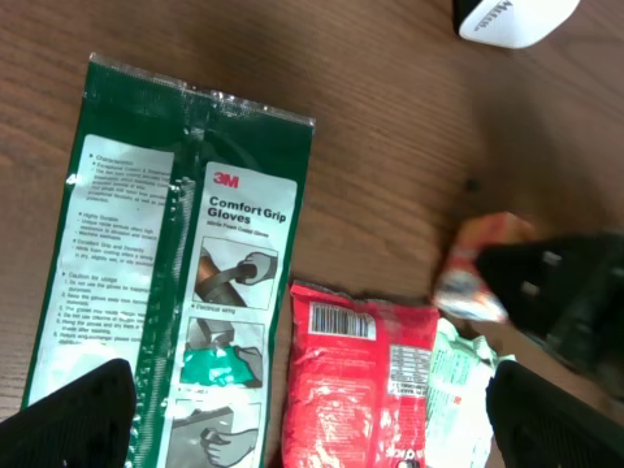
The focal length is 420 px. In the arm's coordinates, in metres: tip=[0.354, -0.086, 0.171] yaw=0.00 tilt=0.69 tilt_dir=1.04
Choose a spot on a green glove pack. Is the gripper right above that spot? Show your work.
Green glove pack: at (189, 167)
Where the gripper would land: (195, 325)
Error right in the image ≈ -0.008 m
Error up in the image ≈ 0.095 m
Image right, in the arm's axes = (cos(yaw), sin(yaw)) = (cos(0.00), sin(0.00)) = (1.000, 0.000)
Image up, in the arm's axes = (-sin(yaw), cos(yaw)) = (0.000, 1.000)
Move = error right × image right + error up × image up = -0.008 × (1.000, 0.000) + 0.095 × (0.000, 1.000) = (-0.008, 0.095) m
New position = tip + move = (0.354, -0.086) + (-0.008, 0.095) = (0.346, 0.009) m
Length of the move = √((-0.008)² + 0.095²) = 0.095 m
Lined up (within 0.02 m)? 0.095 ≥ 0.02, so no
